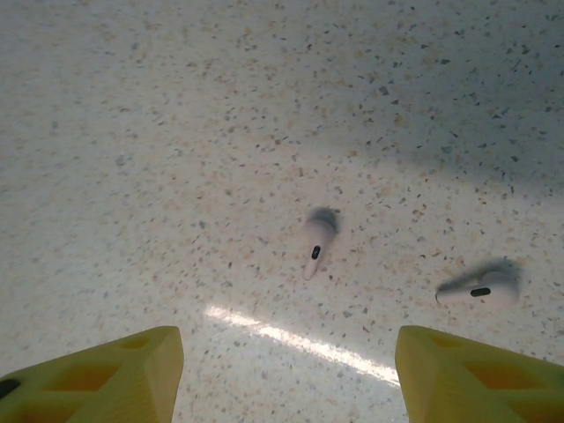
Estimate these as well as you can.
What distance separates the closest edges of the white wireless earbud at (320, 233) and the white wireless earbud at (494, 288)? 2.1 inches
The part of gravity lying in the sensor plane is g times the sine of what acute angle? 21 degrees
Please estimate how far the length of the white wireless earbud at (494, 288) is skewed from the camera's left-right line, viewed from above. 15 degrees
